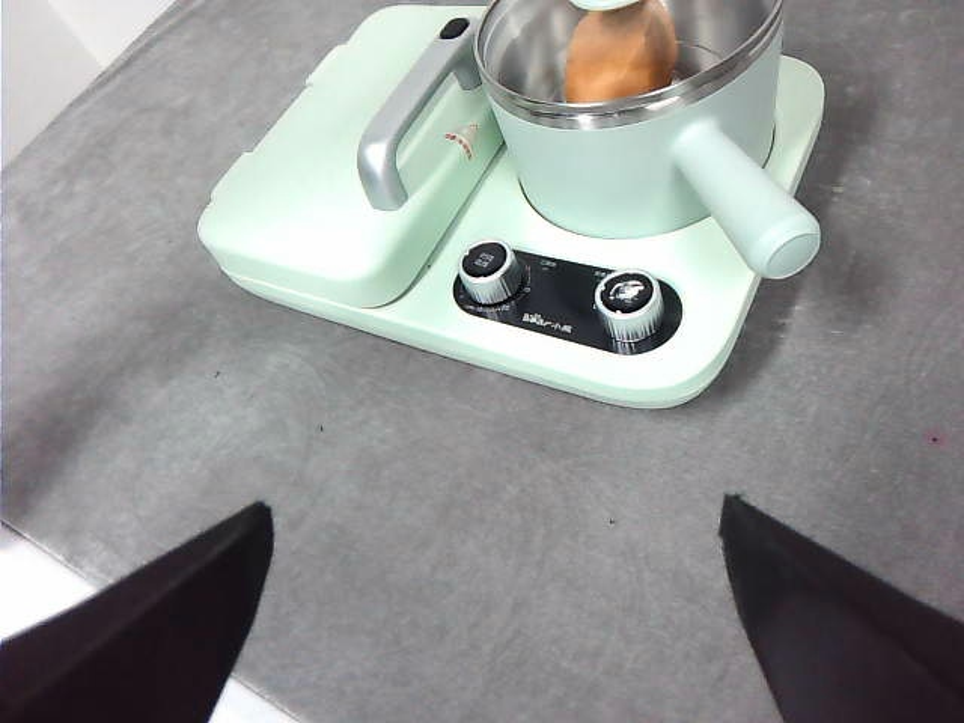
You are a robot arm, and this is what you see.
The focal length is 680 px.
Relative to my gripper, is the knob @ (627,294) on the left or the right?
Right.
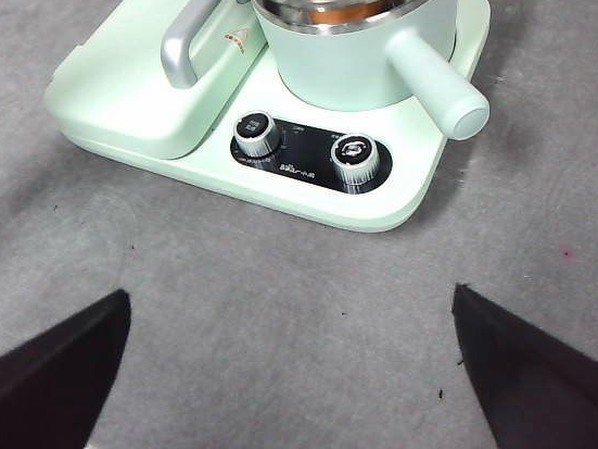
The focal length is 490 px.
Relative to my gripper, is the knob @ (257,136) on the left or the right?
Left.
